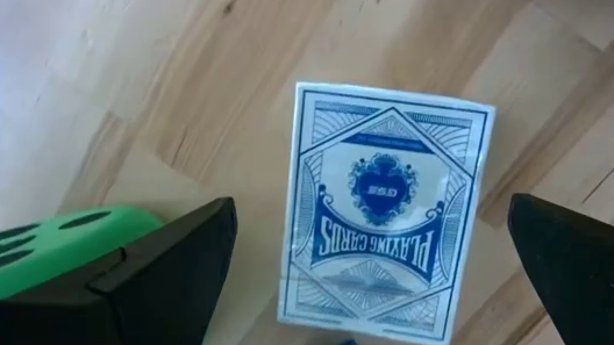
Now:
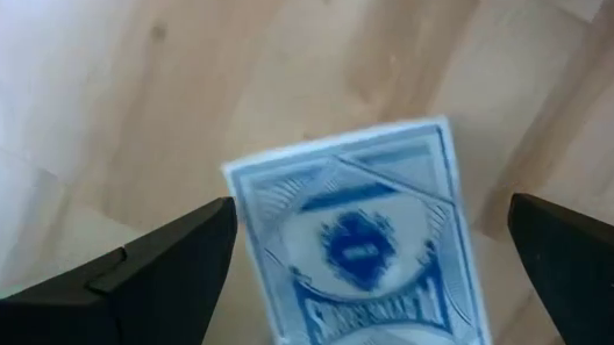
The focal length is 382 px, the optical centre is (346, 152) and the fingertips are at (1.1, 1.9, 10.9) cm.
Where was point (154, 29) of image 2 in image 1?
[224, 5]
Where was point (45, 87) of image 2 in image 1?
[123, 40]
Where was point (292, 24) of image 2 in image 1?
[346, 17]
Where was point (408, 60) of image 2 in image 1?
[443, 63]
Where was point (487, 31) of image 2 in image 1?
[516, 43]
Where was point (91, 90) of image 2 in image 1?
[163, 48]
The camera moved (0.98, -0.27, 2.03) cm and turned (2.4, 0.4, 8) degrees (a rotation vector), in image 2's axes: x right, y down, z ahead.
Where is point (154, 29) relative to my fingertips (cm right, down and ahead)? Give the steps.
Same point in image 1: (224, 5)
Lens distortion: small
Without the rotation = (224, 5) rotated by (-2.4, -0.4, -8) degrees = (205, 41)
Shift in x = 205 − 154 = 51 px
Pixels from centre = 205 − 346 = -141 px
Depth = (focal length × move right − pixels from centre × move ahead) / shift = (382 × 0.98 − (-141) × 2.03) / 51 = (374.36 − (-286.23)) / 51 = 660.59 / 51 = 13.0 cm
Right of the camera = (x − centre x) × depth / focal length = (154 − 346) × 13.0 / 382 = -6.5 cm
Down from the camera = (y − centre y) × depth / focal length = (29 − 152) × 13.0 / 382 = -4.2 cm
Offset = (right, down, depth) − fingertips = (-6.5, -4.2, 13.0) − (1.1, 1.9, 10.9) = (-7.6, -6.1, 2.1) cm
Would closing now pinch that exact spot? no
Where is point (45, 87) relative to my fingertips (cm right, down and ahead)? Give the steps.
Same point in image 1: (123, 40)
Lens distortion: small
Without the rotation = (123, 40) rotated by (-2.4, -0.4, -8) degrees = (109, 89)
Shift in x = 109 − 45 = 64 px
Pixels from centre = 109 − 346 = -237 px
Depth = (focal length × move right − pixels from centre × move ahead) / shift = (382 × 0.98 − (-237) × 2.03) / 64 = (374.36 − (-481.11)) / 64 = 855.47 / 64 = 13.4 cm
Right of the camera = (x − centre x) × depth / focal length = (45 − 346) × 13.4 / 382 = -10.6 cm
Down from the camera = (y − centre y) × depth / focal length = (87 − 152) × 13.4 / 382 = -2.3 cm
Offset = (right, down, depth) − fingertips = (-10.6, -2.3, 13.4) − (1.1, 1.9, 10.9) = (-11.7, -4.2, 2.5) cm
Would closing now pinch that exact spot? no
